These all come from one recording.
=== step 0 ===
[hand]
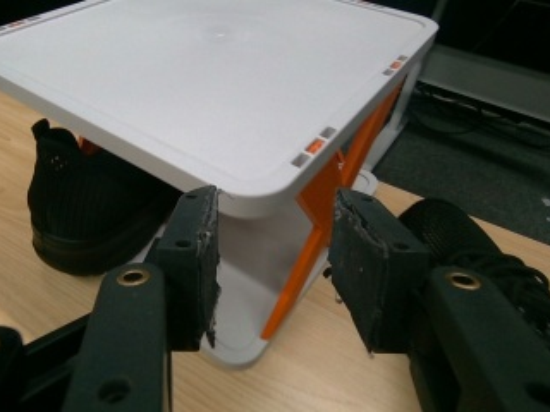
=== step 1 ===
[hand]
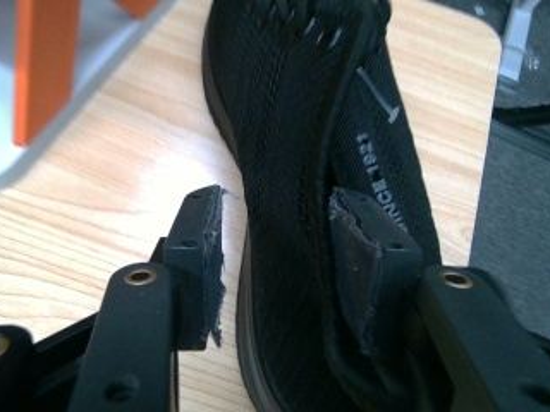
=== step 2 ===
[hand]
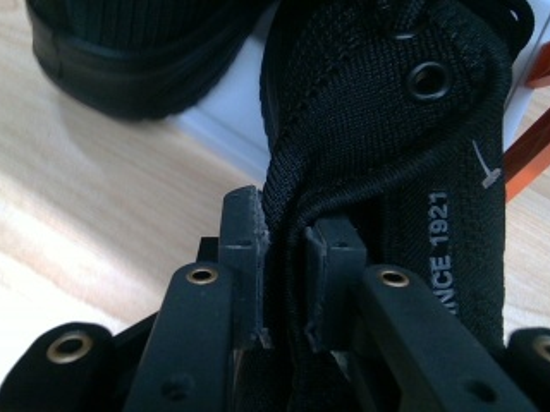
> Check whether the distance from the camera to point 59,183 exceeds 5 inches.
yes
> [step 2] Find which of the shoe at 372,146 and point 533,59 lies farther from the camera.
point 533,59
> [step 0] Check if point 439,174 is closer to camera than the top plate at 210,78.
no
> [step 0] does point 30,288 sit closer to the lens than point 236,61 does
no
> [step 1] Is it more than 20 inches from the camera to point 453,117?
no
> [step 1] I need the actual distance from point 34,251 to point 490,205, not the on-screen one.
42.0 inches
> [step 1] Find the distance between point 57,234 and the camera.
7.0 inches
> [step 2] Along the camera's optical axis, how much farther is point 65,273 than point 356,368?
3.3 inches
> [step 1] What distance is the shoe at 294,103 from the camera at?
5.8 inches
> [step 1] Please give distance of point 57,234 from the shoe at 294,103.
5.2 inches
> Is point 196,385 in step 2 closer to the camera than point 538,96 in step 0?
yes
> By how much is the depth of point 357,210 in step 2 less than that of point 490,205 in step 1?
35.6 inches
